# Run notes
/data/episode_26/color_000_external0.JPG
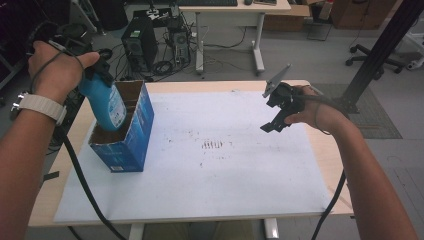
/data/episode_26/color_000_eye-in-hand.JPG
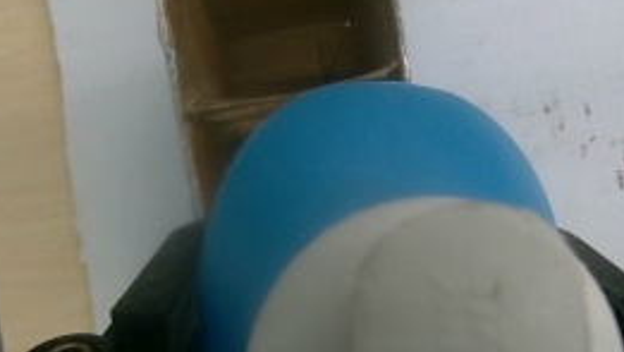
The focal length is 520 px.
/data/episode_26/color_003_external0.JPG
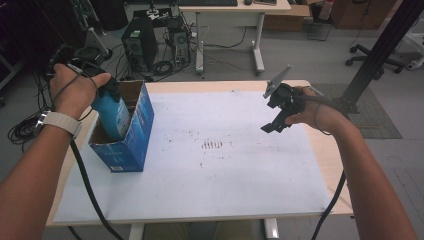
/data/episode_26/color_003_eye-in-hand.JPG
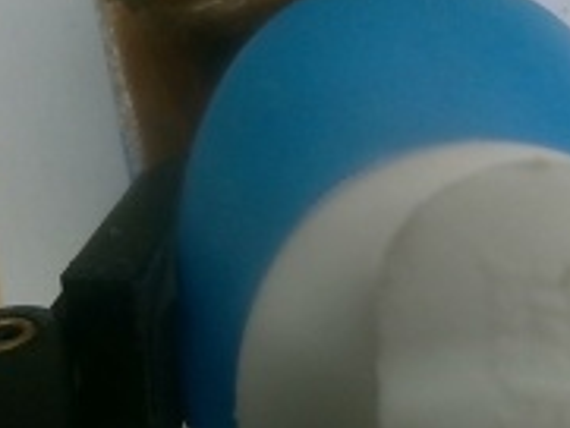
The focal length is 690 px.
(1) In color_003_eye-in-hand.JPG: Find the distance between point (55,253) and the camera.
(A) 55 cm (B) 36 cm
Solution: B
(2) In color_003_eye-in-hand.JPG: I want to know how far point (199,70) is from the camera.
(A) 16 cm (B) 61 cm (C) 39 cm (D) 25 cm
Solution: D
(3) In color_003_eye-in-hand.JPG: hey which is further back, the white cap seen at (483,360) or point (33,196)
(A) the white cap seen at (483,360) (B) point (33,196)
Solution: B
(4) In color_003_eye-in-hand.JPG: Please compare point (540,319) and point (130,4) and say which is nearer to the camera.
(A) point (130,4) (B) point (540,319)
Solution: B
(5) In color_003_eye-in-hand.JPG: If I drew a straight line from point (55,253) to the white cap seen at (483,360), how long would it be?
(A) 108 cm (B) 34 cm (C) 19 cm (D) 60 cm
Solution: B
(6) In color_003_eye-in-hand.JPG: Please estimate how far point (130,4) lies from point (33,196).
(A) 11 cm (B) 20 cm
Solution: B
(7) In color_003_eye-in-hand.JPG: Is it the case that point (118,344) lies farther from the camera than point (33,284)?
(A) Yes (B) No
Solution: B
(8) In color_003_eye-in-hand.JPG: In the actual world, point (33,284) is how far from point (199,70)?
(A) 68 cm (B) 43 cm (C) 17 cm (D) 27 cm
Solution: C
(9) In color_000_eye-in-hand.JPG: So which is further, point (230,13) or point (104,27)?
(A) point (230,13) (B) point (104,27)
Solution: B
